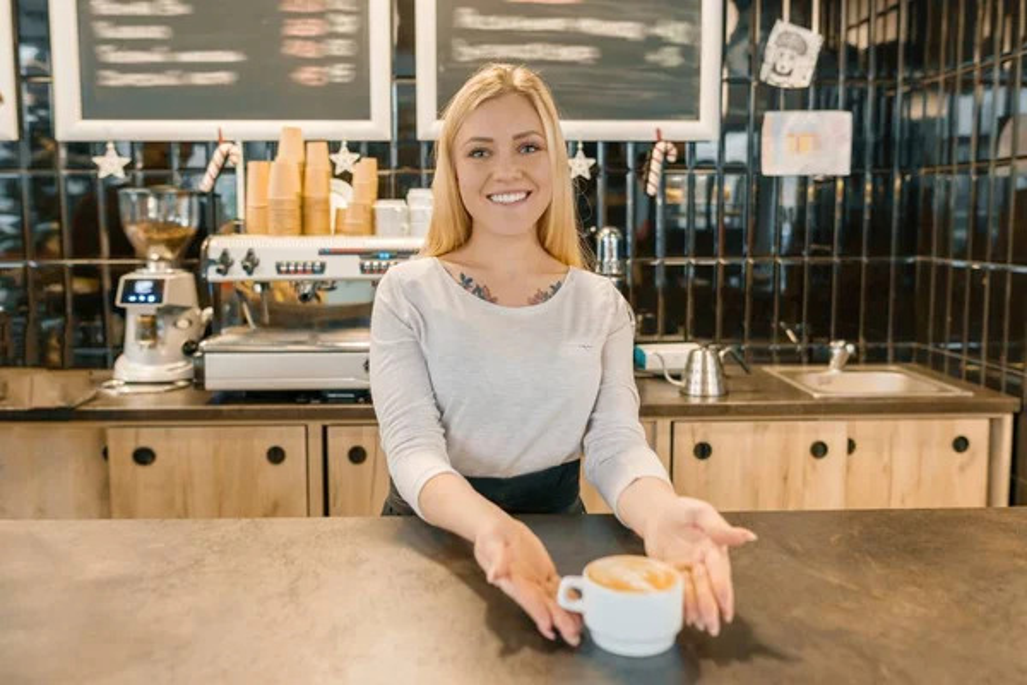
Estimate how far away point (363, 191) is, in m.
2.830
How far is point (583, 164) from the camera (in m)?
3.164
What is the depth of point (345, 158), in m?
3.094
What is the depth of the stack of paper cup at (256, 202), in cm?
280.2
